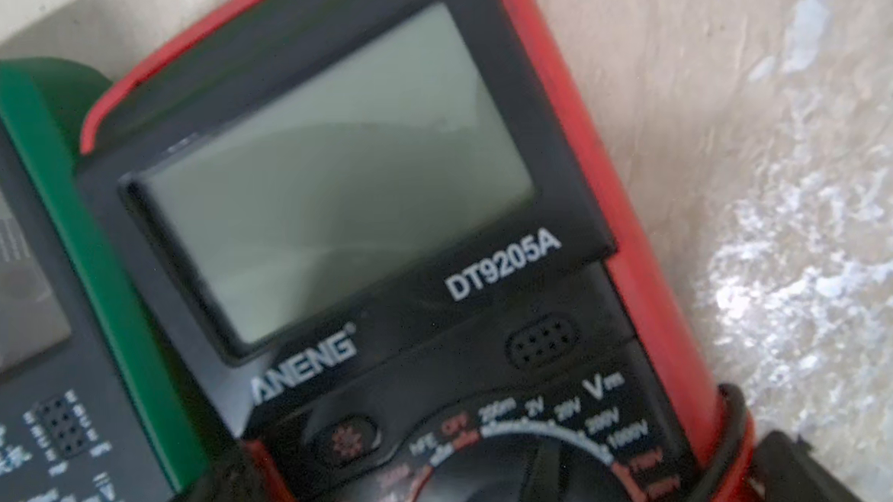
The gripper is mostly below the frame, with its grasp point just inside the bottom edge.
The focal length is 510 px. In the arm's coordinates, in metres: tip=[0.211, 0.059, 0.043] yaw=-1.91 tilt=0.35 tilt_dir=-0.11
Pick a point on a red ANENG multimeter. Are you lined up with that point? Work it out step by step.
Red ANENG multimeter: at (343, 175)
Spot straight below the gripper: (515, 478)
Gap right in the image ≈ -0.030 m
Gap up in the image ≈ 0.052 m
Image right, in the arm's axes = (cos(yaw), sin(yaw)) = (cos(-1.91), sin(-1.91)) = (-0.333, -0.943)
Image up, in the arm's axes = (-sin(yaw), cos(yaw)) = (0.943, -0.333)
Move = gap right × image right + gap up × image up = -0.030 × (-0.333, -0.943) + 0.052 × (0.943, -0.333) = (0.059, 0.011) m
Target = tip + move = (0.211, 0.059) + (0.059, 0.011) = (0.270, 0.070) m
Distance to move = √(0.059² + 0.011²) = 0.060 m
Lined up (within 0.02 m)? 0.060 ≥ 0.02, so no
